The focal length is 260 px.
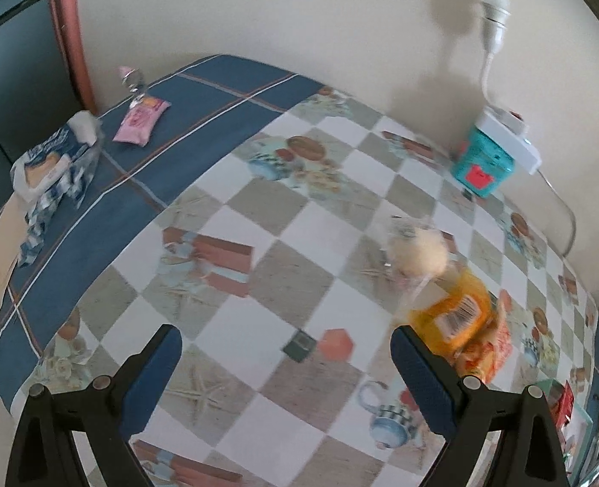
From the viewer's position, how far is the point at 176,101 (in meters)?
0.354

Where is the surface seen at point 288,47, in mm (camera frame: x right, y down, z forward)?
(-15, -385, 408)

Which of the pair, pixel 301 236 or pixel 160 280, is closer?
pixel 160 280

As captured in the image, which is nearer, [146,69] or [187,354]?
[187,354]

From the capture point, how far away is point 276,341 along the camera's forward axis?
0.674 ft

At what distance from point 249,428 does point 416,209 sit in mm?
298

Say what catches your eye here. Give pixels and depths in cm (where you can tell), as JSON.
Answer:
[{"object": "bun", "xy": [416, 253], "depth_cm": 21.9}, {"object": "pink sachet", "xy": [141, 121], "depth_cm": 27.7}, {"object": "blue-white wrapper", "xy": [53, 170]}, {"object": "yellow bag", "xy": [454, 315], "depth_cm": 19.7}]

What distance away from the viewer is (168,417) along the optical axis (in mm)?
156

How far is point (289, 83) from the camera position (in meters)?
0.419

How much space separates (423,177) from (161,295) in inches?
14.24

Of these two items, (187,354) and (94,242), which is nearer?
(187,354)

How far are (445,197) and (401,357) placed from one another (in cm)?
31.0

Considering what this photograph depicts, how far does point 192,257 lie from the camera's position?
0.229 meters

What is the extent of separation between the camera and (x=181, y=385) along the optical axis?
0.172 meters

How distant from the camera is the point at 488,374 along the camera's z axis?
0.181 meters

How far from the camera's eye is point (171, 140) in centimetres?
30.3

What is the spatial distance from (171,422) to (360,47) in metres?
0.557

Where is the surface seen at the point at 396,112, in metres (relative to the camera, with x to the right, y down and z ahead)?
(0.177, -0.234, 0.407)
